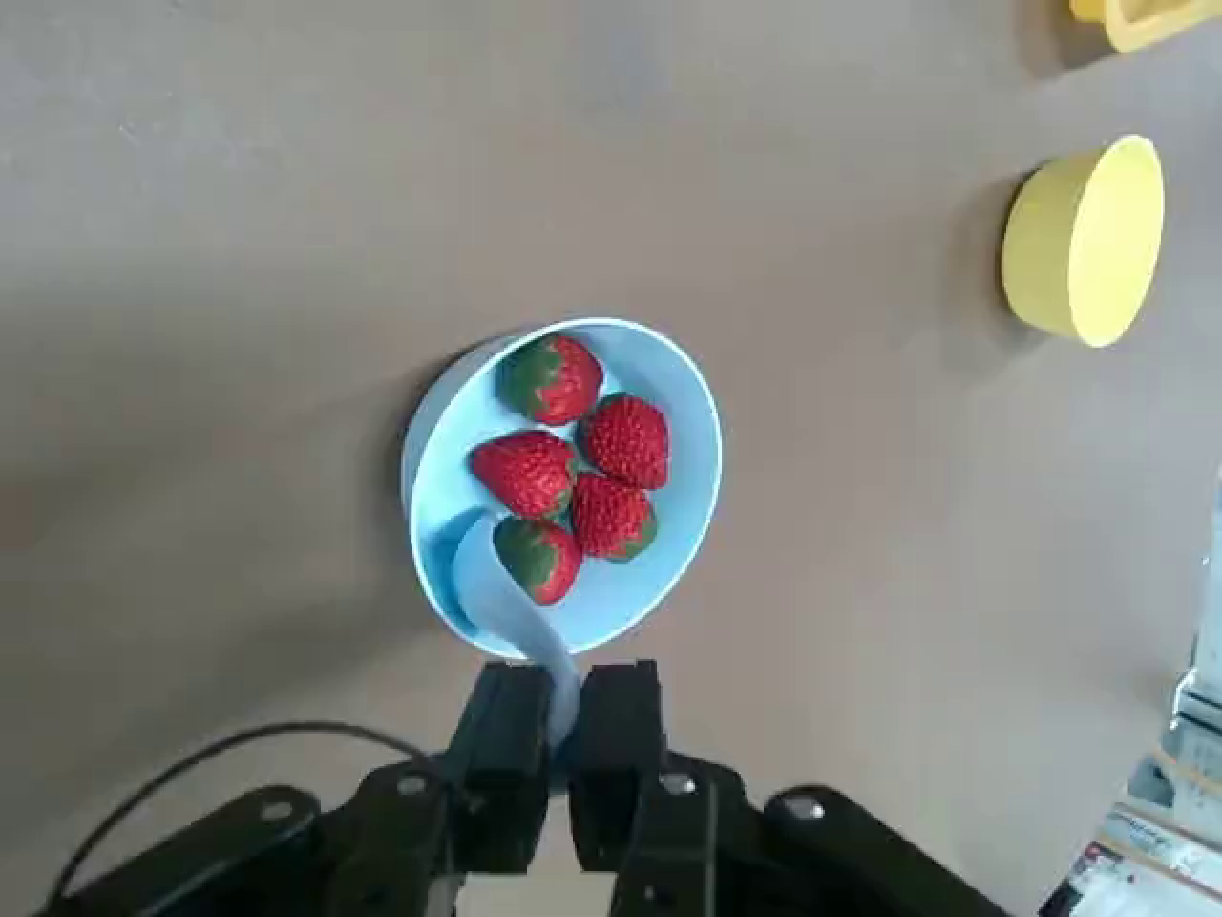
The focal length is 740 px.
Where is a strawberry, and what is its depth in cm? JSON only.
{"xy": [527, 467], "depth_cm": 25.3}
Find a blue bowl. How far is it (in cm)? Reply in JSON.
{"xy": [613, 591], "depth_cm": 28.1}
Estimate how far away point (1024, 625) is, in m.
0.59
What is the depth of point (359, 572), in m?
0.26
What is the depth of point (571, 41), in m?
0.26
